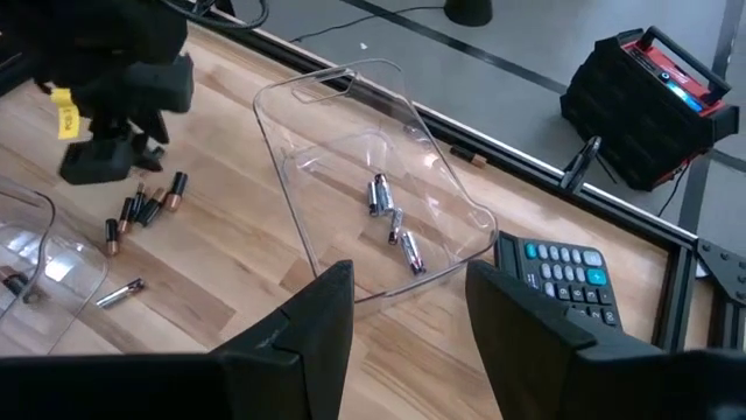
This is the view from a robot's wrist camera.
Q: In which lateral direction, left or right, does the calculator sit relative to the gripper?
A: Right
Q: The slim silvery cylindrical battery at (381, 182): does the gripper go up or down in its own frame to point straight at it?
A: Down
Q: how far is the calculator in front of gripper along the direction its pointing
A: 27.3 cm
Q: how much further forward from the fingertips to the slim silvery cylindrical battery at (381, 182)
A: 36.0 cm
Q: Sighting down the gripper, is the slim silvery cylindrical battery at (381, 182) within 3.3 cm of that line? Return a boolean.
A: False
